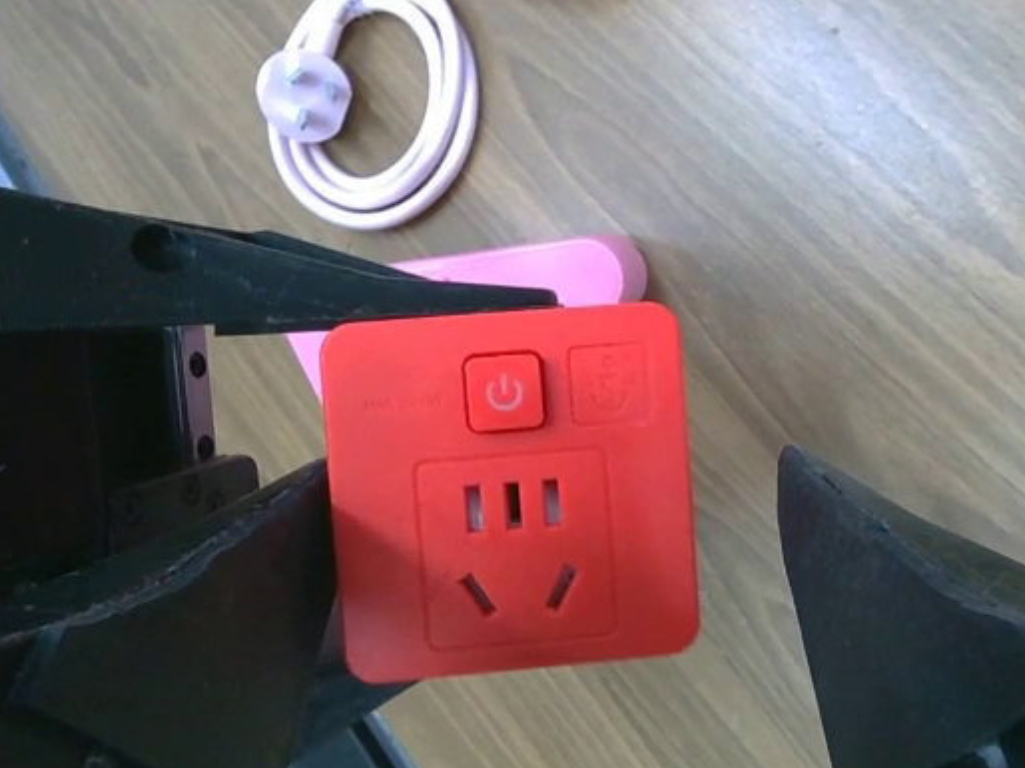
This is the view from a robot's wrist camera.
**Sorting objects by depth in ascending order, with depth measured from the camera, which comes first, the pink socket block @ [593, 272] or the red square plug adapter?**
the red square plug adapter

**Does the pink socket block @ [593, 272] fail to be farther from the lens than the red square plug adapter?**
no

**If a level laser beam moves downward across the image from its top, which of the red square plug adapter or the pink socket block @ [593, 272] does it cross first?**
the pink socket block

